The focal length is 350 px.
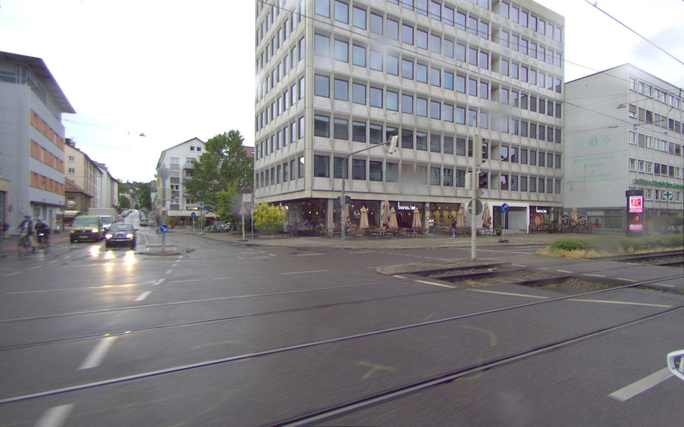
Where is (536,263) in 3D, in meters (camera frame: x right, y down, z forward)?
(6.15, 1.45, 11.23)

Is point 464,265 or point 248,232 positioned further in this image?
point 248,232

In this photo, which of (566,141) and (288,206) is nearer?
(288,206)

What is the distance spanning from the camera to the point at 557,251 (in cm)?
1511

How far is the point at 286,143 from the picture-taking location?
3259cm

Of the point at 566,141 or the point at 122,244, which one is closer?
the point at 122,244

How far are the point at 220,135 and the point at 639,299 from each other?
2109 inches

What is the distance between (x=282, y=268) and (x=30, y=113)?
4245 cm

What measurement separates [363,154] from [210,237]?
48.8 feet

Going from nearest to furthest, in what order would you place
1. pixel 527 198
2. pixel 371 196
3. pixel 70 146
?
pixel 371 196 → pixel 527 198 → pixel 70 146

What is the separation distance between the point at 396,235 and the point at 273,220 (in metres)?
10.3

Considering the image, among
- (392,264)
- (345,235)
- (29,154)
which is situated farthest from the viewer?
(29,154)

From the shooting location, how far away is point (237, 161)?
56.1m

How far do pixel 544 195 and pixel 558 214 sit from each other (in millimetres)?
4800

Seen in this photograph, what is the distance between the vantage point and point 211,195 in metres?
47.9

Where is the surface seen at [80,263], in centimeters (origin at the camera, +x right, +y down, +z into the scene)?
(-830, 145, 1100)

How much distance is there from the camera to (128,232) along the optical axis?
888 inches

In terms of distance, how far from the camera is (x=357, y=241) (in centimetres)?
2249

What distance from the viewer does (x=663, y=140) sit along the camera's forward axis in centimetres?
4823

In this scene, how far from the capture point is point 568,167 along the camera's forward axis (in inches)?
1876

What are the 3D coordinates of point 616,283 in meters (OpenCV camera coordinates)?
(6.09, 1.45, 7.85)

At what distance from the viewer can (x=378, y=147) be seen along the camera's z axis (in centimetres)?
3279

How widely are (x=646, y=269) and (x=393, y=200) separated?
2476 cm
